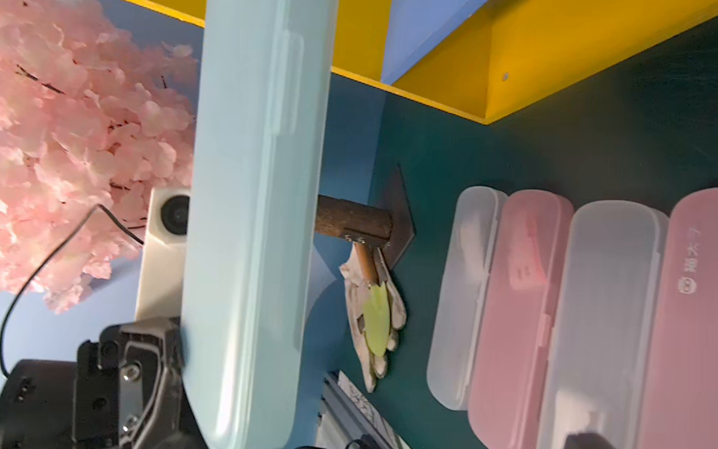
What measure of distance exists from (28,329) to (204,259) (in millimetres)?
722

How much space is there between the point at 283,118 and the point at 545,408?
0.319 m

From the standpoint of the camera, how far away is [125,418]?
8.72 inches

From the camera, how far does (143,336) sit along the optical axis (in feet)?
0.695

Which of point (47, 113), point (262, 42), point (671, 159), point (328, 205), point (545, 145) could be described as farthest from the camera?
point (328, 205)

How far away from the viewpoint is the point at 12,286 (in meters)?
0.510

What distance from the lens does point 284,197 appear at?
126 mm

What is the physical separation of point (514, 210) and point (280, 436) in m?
0.334

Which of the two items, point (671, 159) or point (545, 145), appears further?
point (545, 145)

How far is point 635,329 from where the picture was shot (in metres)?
0.290

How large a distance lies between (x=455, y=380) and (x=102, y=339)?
1.086 ft

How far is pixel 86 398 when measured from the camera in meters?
0.230

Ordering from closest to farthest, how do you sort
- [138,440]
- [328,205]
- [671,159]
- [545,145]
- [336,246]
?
1. [138,440]
2. [671,159]
3. [545,145]
4. [328,205]
5. [336,246]

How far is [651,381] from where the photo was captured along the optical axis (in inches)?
10.81

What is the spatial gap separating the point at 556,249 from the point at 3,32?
0.550m

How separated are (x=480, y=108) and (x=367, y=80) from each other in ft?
0.445

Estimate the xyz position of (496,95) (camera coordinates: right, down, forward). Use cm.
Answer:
(15.3, -13.4, 48.6)

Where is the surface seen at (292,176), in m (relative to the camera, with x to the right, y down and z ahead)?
(-0.019, -0.013, 0.126)

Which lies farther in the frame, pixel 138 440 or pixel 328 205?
pixel 328 205

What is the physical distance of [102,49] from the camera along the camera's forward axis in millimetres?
508

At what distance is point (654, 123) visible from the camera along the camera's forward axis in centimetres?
32.0

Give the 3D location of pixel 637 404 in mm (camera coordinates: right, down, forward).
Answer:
(176, 105, 281)

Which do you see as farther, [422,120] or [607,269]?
[422,120]
